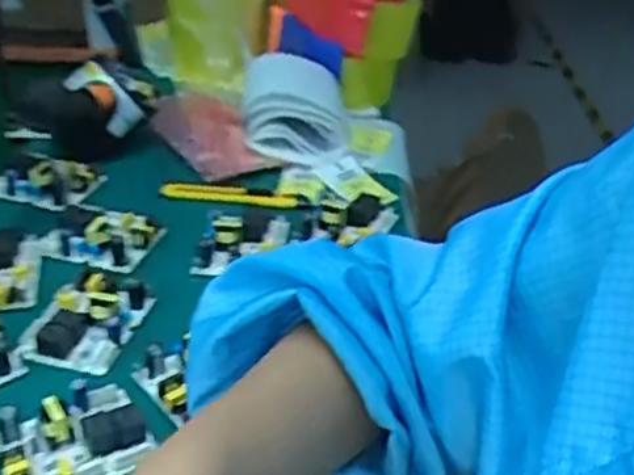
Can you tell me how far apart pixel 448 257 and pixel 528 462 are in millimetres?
105

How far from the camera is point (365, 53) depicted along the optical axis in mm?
834

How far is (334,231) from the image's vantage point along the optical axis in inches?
25.41

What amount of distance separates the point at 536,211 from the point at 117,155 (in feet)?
1.630

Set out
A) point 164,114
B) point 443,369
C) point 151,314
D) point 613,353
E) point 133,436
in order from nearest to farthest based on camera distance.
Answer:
1. point 613,353
2. point 443,369
3. point 133,436
4. point 151,314
5. point 164,114

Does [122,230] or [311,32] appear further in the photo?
[311,32]

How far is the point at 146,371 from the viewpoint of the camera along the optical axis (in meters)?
0.512

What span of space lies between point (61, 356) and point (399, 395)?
9.57 inches

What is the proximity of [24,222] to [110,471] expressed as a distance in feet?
1.105

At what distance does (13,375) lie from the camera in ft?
1.672

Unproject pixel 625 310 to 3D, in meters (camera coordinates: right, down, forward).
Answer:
(0.115, 0.027, 0.305)

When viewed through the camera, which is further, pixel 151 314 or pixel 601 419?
pixel 151 314

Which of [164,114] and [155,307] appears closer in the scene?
[155,307]

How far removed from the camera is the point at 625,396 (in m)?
0.302

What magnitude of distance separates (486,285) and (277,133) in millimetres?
418

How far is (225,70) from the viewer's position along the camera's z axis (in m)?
0.939

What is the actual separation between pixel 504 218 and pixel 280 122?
40.3 centimetres

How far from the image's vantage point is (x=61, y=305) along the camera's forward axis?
0.554 meters

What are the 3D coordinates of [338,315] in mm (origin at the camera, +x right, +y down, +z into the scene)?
(10, 37, 383)

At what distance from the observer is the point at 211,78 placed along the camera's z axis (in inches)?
36.15

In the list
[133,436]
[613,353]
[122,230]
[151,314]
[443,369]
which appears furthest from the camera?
[122,230]

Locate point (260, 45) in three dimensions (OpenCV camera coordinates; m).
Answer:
(-0.063, -0.214, 0.910)

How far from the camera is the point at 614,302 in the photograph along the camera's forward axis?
308 millimetres
